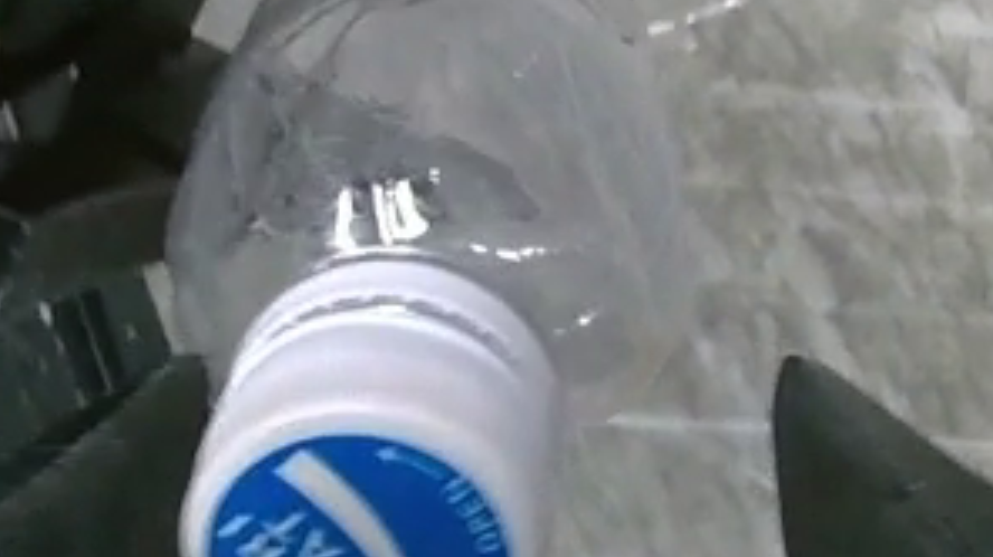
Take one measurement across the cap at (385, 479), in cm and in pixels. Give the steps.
True size ≈ 2.8 cm
Endpoints: (206, 439), (550, 516)
Apparent size = √((550 - 206)² + (516 - 439)²) = 353 px
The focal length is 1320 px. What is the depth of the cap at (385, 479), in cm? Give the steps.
Depth = focal length · true size / apparent size = 1320 · 2.8 / 353 = 10.5 cm
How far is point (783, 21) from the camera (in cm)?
39.8
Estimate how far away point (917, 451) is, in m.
0.111
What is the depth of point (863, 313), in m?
0.407
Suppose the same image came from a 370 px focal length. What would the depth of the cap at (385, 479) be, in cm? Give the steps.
Depth = focal length · true size / apparent size = 370 · 2.8 / 353 = 2.9 cm
